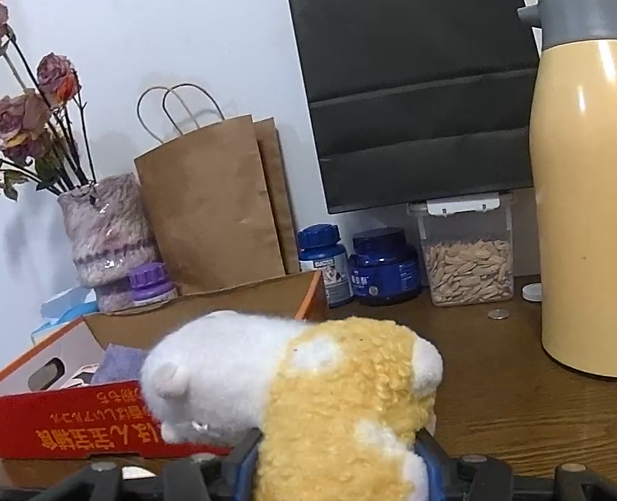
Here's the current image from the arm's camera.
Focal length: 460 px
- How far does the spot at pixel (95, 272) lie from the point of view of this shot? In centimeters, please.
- approximately 59.7 cm
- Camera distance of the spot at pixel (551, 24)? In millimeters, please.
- approximately 276 mm
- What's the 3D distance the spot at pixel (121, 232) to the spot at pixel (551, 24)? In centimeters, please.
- approximately 56.5 cm
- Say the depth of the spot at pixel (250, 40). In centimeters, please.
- approximately 59.1 cm
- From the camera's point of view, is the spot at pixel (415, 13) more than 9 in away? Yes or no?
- yes
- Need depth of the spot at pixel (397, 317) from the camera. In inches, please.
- approximately 19.5 in
